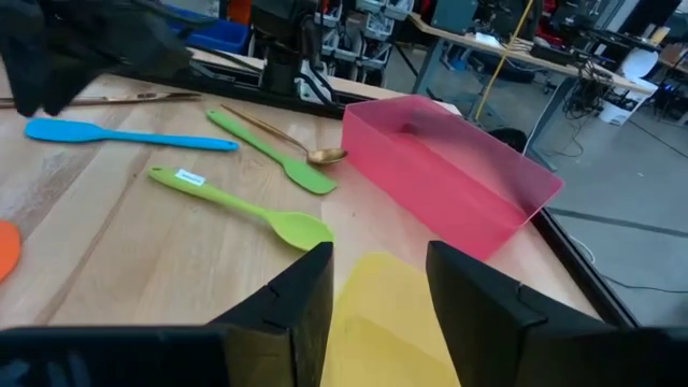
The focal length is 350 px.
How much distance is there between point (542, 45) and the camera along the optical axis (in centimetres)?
218.5

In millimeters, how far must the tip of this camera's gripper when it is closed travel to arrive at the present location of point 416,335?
204

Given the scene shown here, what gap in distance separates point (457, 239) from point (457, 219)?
25 mm

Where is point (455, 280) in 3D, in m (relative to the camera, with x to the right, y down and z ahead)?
(0.026, 0.020, 0.084)

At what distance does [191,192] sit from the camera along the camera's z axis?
34.0cm

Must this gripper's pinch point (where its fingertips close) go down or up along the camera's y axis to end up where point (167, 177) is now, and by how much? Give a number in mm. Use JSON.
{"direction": "up", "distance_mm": 36}

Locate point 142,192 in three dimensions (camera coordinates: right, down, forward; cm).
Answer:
(-19.7, -0.2, 33.3)

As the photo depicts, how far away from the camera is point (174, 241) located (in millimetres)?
300

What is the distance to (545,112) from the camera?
8.788 ft

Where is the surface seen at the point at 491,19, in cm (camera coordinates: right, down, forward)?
(100.1, -121.0, 238.0)

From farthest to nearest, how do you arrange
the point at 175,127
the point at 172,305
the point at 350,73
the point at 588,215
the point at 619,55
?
1. the point at 619,55
2. the point at 588,215
3. the point at 350,73
4. the point at 175,127
5. the point at 172,305

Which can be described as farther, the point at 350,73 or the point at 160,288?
the point at 350,73

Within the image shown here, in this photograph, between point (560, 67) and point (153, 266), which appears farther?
point (560, 67)

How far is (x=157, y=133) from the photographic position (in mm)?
411

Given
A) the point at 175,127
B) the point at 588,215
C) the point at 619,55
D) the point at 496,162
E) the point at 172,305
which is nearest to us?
the point at 172,305

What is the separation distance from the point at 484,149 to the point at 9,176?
1.818 feet

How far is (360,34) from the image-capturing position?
195.6 cm

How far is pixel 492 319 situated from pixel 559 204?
2713 millimetres

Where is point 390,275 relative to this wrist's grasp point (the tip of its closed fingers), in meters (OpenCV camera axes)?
(0.023, 0.042, 0.154)

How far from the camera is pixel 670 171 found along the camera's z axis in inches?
138.68

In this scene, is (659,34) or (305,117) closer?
(305,117)

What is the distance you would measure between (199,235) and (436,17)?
6.406 ft

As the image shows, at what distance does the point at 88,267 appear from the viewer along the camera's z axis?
0.261m

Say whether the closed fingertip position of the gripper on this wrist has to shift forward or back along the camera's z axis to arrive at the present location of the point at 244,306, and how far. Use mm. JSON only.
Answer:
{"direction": "back", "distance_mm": 45}

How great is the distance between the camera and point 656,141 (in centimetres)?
424.8

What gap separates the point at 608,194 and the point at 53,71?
336.4cm

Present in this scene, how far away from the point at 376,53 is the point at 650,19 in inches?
154.24
